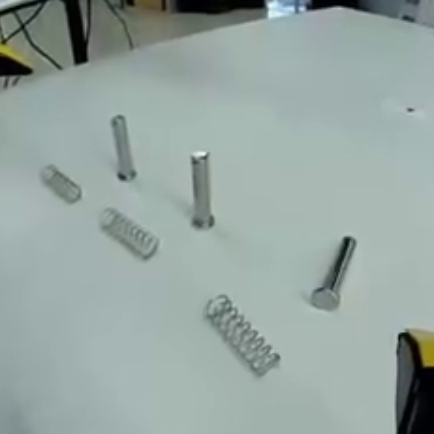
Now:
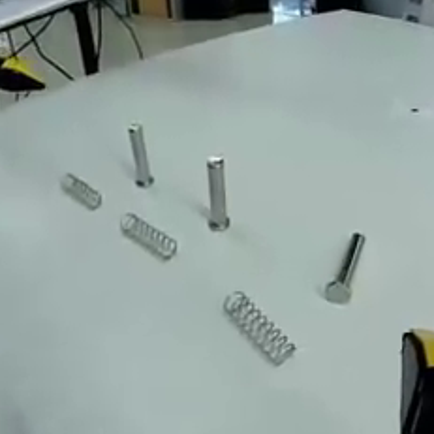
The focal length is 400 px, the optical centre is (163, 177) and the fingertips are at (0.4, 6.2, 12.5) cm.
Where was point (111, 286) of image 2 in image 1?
[88, 284]
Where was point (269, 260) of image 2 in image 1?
[254, 260]
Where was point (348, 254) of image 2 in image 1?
[337, 259]
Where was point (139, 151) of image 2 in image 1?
[122, 143]
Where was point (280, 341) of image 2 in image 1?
[264, 350]
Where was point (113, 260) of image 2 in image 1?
[93, 256]
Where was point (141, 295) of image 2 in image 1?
[119, 295]
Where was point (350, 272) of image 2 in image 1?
[339, 277]
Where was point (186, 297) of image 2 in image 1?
[167, 298]
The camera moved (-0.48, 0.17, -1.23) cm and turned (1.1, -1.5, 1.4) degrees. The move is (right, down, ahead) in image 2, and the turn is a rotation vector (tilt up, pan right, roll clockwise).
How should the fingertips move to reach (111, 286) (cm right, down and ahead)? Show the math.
In image 1: (88, 284)
Lens distortion: small
Without the rotation = (88, 284) rotated by (-1.1, 1.5, -1.4) degrees = (101, 293)
Disparity in x = 101 - 111 = -10 px
Pixels from centre = 101 - 163 = -62 px
Depth = (focal length × move right - pixels from centre × move ahead) / disparity = (400 × (-0.48) - (-62) × (-1.23)) / (-10) = (-192 - 76.26) / (-10) = -268.26 / (-10) = 26.8 cm
Right of the camera ≈ -3.6 cm
Down from the camera ≈ 7.6 cm
Offset = (right, down, depth) - fingertips = (-3.6, 7.6, 26.8) - (0.4, 6.2, 12.5) = (-4.0, 1.4, 14.3) cm
Between the fingers? no
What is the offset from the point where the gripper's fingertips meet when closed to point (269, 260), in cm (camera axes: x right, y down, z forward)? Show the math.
In image 1: (254, 260)
Lens distortion: small
Without the rotation = (254, 260) rotated by (-1.1, 1.5, -1.4) degrees = (268, 266)
Disparity in y = 266 - 260 = 6 px, too small to triangulate
Estimated depth ≈ 28.2 cm
Right of the camera ≈ 7.8 cm
Down from the camera ≈ 6.1 cm
Offset = (right, down, depth) - fingertips = (7.8, 6.1, 28.2) - (0.4, 6.2, 12.5) = (7.4, -0.1, 15.7) cm
Between the fingers? no
